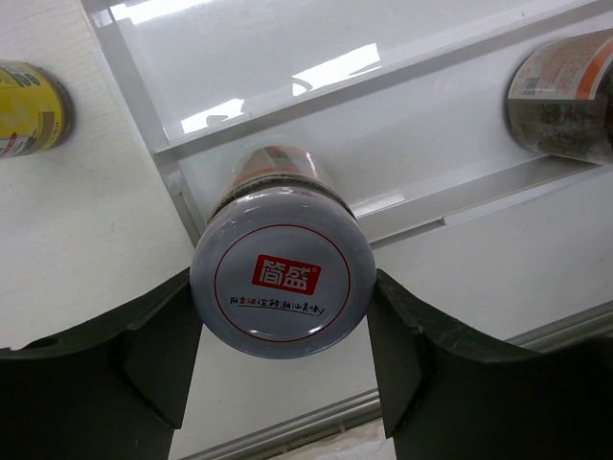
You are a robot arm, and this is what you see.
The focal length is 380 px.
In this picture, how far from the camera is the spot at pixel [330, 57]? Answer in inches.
about 7.9 in
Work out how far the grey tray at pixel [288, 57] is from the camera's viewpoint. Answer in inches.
about 7.8 in
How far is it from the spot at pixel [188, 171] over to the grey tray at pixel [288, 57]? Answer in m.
about 0.083 m
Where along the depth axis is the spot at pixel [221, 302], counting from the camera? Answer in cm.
about 11.9 cm
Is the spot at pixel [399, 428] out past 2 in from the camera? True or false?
true
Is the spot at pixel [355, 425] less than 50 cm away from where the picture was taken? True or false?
true
